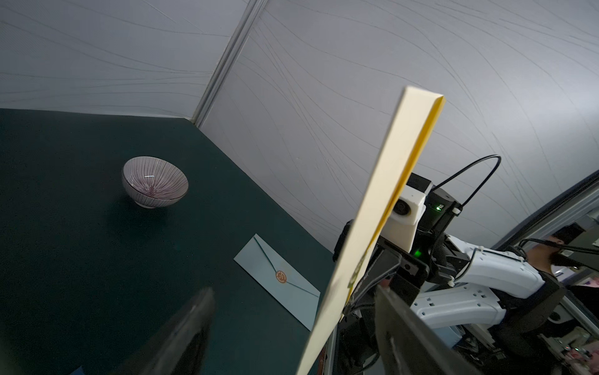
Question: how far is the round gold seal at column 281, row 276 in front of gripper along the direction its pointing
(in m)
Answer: roughly 0.286 meters

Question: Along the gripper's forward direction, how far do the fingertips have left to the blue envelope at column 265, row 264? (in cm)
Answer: roughly 29.3 centimeters

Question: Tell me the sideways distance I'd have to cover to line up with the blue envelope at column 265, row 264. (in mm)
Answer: left: 72 millimeters

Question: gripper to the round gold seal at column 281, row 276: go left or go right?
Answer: left

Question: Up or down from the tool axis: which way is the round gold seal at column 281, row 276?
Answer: down

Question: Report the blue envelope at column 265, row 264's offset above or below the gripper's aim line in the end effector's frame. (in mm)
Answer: down: 298 millimeters

